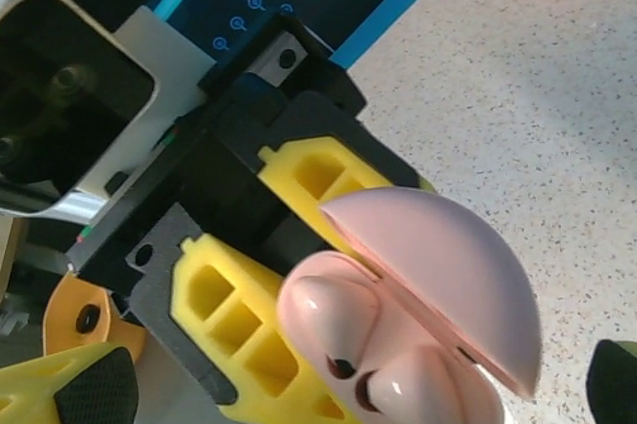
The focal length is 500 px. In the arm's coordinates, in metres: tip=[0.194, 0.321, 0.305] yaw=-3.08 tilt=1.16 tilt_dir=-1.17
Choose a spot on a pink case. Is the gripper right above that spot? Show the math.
Pink case: pixel (393, 329)
Where the gripper would land: (361, 366)
Error right in the picture ≈ 0.011 m
Error up in the picture ≈ 0.003 m
Picture right, in the arm's axes = (cos(yaw), sin(yaw)) = (cos(-3.08), sin(-3.08)) = (-0.998, -0.062)
Picture up, in the arm's axes = (-sin(yaw), cos(yaw)) = (0.062, -0.998)
Move = error right × picture right + error up × picture up = 0.011 × (-0.998, -0.062) + 0.003 × (0.062, -0.998) = (-0.011, -0.004) m
Target = tip + move = (0.194, 0.321) + (-0.011, -0.004) = (0.183, 0.317) m
Length of the move = √((-0.011)² + (-0.004)²) = 0.012 m
Lined up (within 0.02 m)? 0.012 < 0.02, so yes
